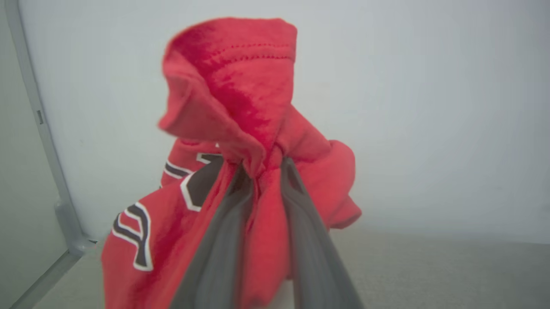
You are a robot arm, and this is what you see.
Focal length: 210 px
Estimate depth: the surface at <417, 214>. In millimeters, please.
582 mm.
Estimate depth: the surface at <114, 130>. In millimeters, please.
553 mm.
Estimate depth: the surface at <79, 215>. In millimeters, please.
675 mm.
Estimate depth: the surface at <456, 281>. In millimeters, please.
332 mm.
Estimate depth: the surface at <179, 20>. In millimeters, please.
450 mm.
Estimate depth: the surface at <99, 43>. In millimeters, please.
476 mm.
